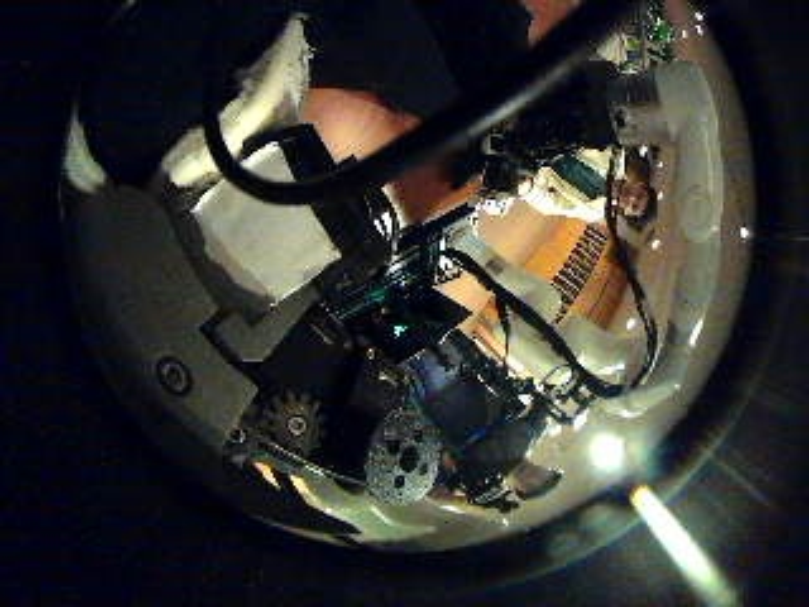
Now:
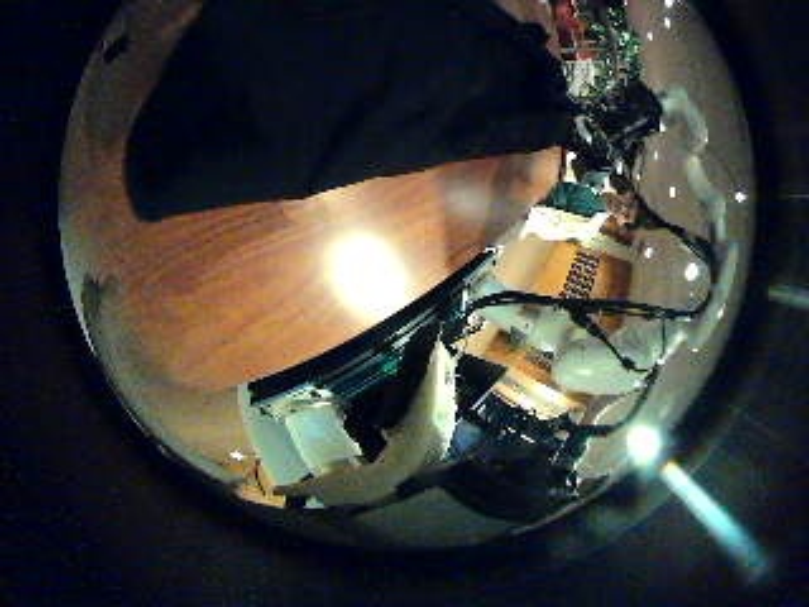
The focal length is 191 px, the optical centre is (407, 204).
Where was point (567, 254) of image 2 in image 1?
[577, 224]
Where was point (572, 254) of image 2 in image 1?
[582, 225]
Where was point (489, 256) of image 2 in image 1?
[469, 213]
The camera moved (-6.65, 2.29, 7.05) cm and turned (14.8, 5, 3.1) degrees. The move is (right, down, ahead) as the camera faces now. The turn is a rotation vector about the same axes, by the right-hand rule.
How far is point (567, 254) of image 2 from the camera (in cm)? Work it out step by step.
In image 1: (577, 224)
Lens distortion: too large to triangulate
Depth ≈ 388.7 cm
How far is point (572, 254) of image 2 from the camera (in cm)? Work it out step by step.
In image 1: (582, 225)
Lens distortion: too large to triangulate
Depth ≈ 381.6 cm
